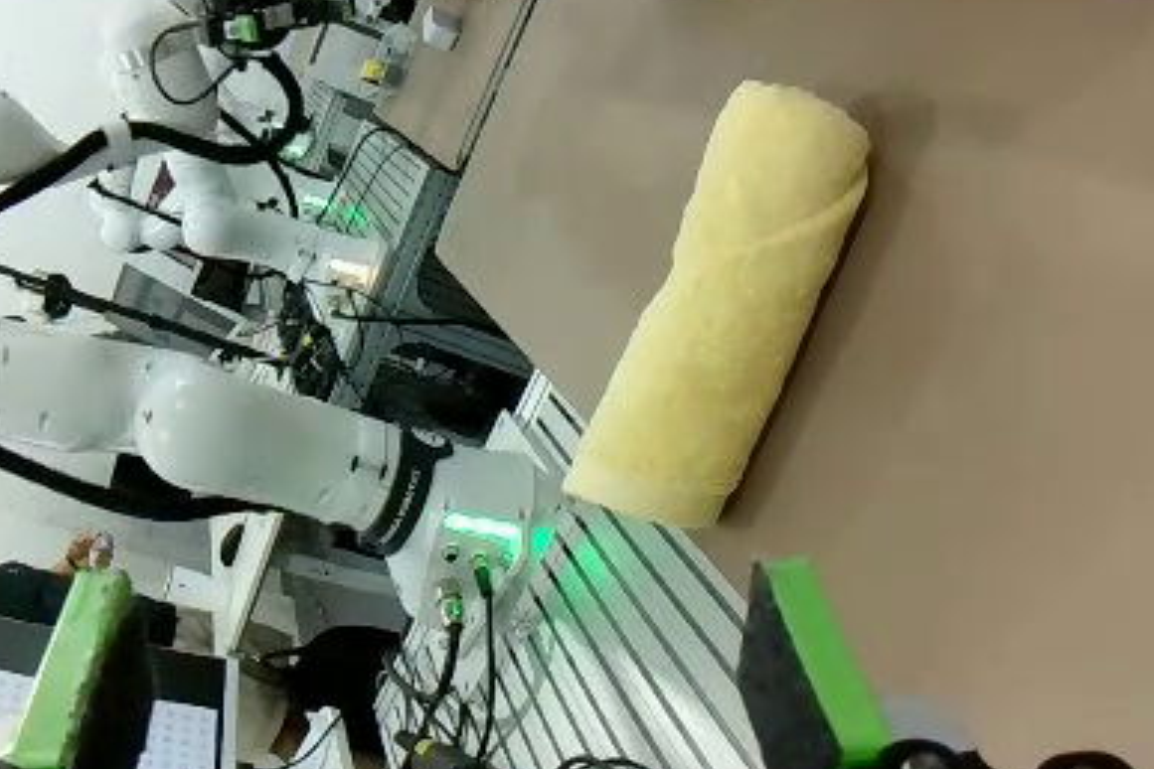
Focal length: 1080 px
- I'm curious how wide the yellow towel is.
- I'd put it at 0.072 meters.
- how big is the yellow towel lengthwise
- Roughly 0.212 meters at its longest.
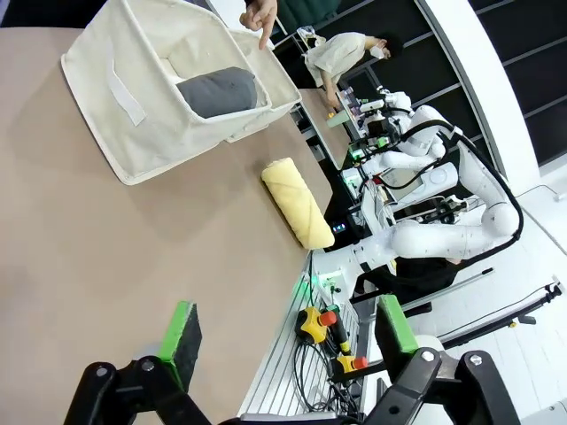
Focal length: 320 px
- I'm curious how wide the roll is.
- I'd put it at 0.081 meters.
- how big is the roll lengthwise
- Roughly 0.221 meters at its longest.
